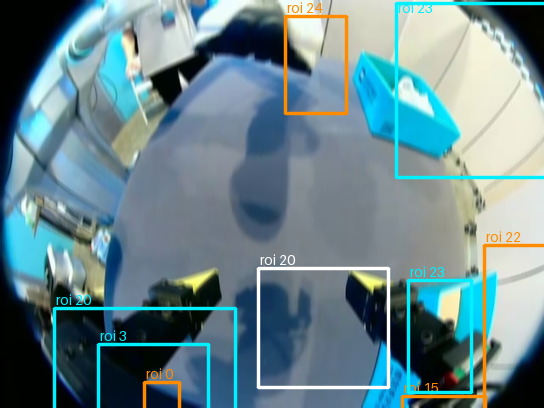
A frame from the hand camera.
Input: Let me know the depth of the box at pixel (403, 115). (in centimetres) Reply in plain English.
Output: That's 33.8 centimetres.
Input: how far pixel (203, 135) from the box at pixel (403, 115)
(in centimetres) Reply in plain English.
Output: The distance is about 52.0 centimetres.
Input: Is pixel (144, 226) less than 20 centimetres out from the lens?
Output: no
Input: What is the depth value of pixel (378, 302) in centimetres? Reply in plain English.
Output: 6.6 centimetres.
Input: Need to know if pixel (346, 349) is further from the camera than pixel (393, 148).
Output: no
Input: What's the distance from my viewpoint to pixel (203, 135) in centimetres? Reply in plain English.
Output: Approximately 39.6 centimetres.
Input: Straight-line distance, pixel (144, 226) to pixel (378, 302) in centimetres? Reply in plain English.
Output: Close to 42.3 centimetres.
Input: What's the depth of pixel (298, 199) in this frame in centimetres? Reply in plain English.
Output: Pixel (298, 199) sits about 34.5 centimetres away.
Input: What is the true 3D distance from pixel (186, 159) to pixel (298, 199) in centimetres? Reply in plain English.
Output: Around 27.7 centimetres, point to point.
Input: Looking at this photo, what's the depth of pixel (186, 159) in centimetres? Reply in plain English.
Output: 36.8 centimetres.
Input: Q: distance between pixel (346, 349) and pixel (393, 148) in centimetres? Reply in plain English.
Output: ~50.9 centimetres
